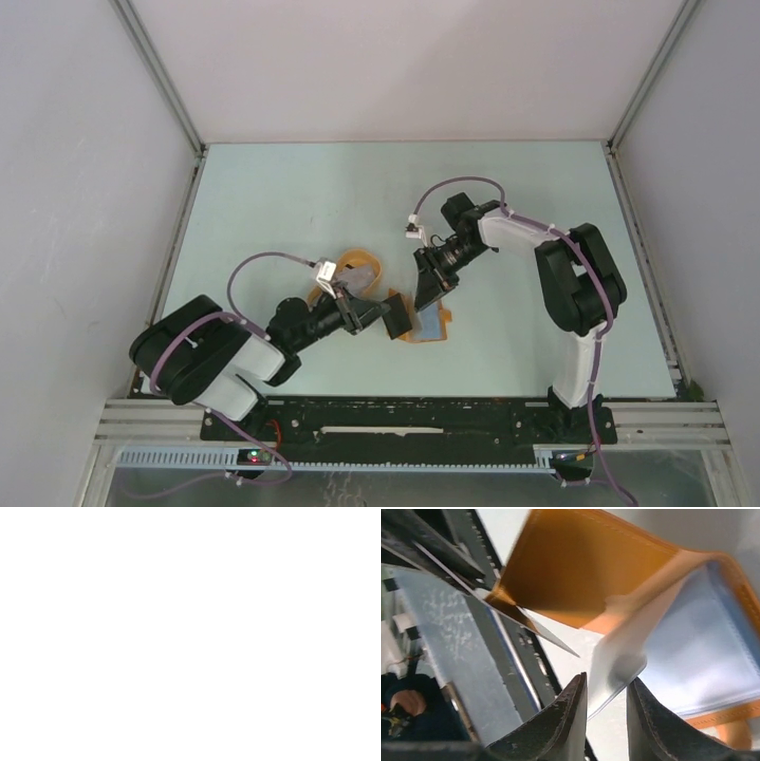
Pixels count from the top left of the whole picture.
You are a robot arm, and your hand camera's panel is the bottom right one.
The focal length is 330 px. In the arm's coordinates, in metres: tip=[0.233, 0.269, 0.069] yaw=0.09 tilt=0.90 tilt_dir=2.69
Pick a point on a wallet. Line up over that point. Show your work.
Wallet: pixel (588, 567)
Where the gripper would land: (668, 648)
Gap right in the image ≈ -0.020 m
Gap up in the image ≈ 0.046 m
Image right, in the arm's axes = (cos(yaw), sin(yaw)) = (cos(0.09), sin(0.09)) = (0.996, 0.090)
Image up, in the arm's axes = (-sin(yaw), cos(yaw)) = (-0.090, 0.996)
Move = gap right × image right + gap up × image up = -0.020 × (0.996, 0.090) + 0.046 × (-0.090, 0.996) = (-0.024, 0.044) m
Goal = tip + move = (0.233, 0.269) + (-0.024, 0.044) = (0.209, 0.313) m
Distance to move = √((-0.024)² + 0.044²) = 0.050 m
Lined up already (within 0.02 m)? 0.050 ≥ 0.02, so no
